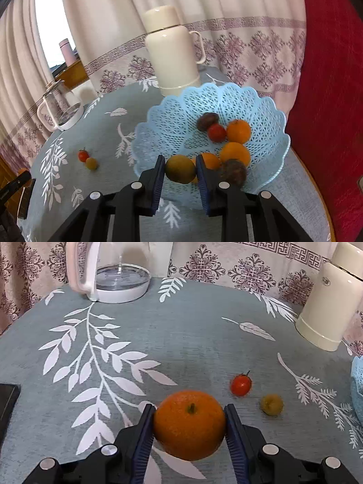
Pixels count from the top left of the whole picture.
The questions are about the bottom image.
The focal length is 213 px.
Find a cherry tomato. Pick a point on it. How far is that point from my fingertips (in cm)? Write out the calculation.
Where the fingertips would meet: pixel (187, 412), depth ≈ 13.1 cm
Cherry tomato: pixel (240, 385), depth ≈ 25.8 cm
Forward = object depth − fingertip depth = 25.8 − 13.1 = 12.7 cm
Right of the fingertips ≈ 6.6 cm
Down from the fingertips ≈ 0.0 cm
Straight-line distance = √(forward² + right² + down²) = √(12.7² + 6.6² + 0.0²) = 14.3 cm
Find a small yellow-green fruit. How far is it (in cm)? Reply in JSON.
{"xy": [271, 404], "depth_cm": 24.0}
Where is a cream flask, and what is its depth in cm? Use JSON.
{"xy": [333, 297], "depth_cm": 35.7}
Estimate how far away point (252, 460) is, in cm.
7.4
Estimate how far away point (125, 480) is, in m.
0.07
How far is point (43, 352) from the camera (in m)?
0.25
